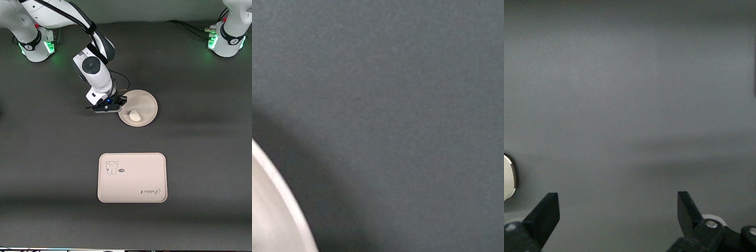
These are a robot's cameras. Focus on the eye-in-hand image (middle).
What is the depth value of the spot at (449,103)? 16.6cm
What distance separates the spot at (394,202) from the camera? 16.9cm
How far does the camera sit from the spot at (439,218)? 16.7cm
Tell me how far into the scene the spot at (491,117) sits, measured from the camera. 16.4cm
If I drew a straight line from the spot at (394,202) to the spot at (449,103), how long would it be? 4.0cm
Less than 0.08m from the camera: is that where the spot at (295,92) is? nope
